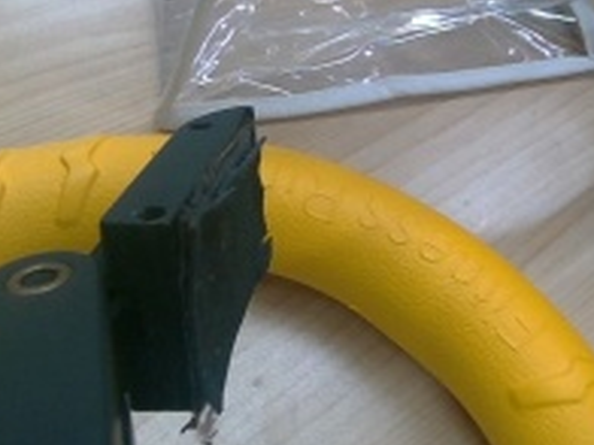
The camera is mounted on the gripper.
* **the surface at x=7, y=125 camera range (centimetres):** 25.9
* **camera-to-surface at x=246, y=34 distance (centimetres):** 28.9
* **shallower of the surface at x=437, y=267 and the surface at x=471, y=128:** surface at x=437, y=267
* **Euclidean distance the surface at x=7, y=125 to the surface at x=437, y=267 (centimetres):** 16.9
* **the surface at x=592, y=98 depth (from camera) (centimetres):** 28.6
